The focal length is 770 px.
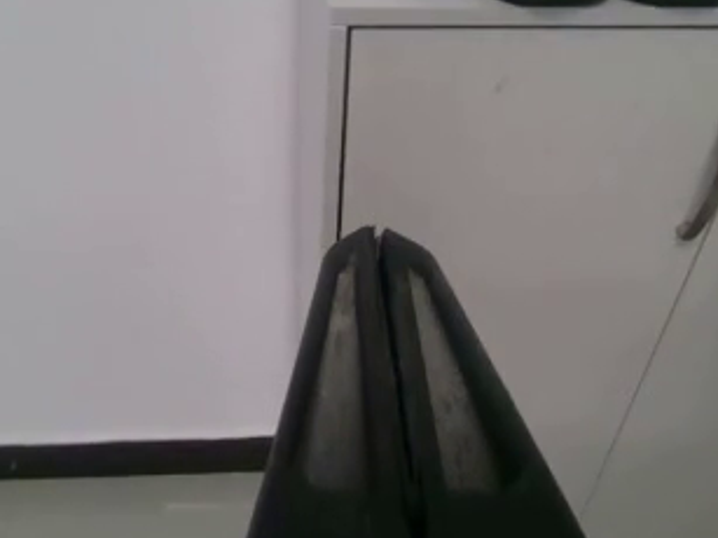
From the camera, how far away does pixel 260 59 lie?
763mm

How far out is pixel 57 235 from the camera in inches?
33.67

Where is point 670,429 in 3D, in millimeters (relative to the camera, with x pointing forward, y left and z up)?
(736, -293, -153)

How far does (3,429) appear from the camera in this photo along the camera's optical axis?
3.393ft

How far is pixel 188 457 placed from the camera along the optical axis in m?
1.108

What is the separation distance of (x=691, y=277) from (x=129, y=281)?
61.6 cm

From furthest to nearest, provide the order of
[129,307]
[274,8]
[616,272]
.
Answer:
1. [129,307]
2. [274,8]
3. [616,272]

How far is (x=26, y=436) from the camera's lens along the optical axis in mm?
1050

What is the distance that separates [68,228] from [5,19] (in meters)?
0.239

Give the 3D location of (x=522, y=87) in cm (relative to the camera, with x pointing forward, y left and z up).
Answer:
(48.2, -9.9, 11.3)

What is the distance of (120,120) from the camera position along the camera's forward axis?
0.783 meters

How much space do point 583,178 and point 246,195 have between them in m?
0.428

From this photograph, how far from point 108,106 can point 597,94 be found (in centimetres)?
49.9

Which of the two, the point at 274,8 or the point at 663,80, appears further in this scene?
the point at 274,8

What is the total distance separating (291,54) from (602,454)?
500 mm

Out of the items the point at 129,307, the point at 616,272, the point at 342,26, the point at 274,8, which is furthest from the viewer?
the point at 129,307

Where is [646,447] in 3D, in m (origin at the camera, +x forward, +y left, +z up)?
(0.752, -0.277, -0.175)

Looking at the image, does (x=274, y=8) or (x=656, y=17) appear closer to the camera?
(x=656, y=17)

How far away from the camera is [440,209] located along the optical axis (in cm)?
53.0

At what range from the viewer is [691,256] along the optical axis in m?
0.597

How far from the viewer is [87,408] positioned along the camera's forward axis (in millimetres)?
1029

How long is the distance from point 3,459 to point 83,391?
6.99 inches

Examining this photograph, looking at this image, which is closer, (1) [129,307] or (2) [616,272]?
(2) [616,272]
